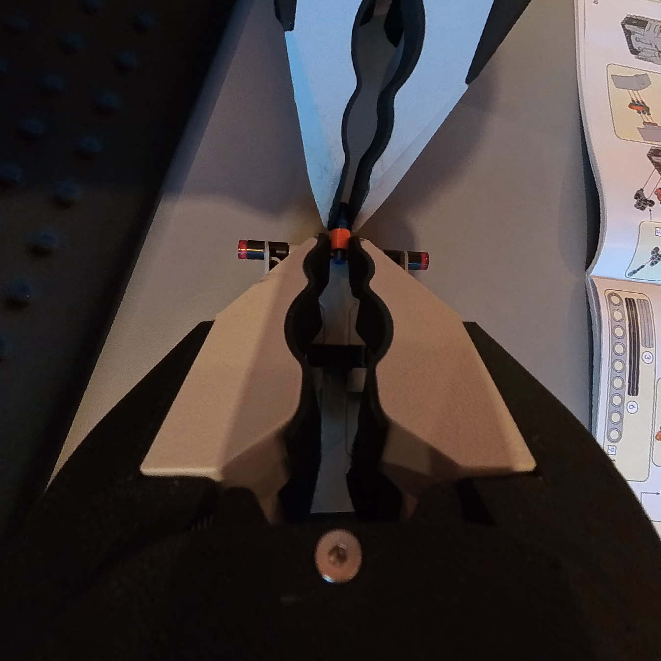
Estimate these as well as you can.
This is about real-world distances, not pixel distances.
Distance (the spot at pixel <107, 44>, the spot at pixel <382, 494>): 23.3 cm
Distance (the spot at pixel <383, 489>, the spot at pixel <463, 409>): 12.2 cm
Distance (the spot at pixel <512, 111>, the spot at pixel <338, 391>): 17.8 cm
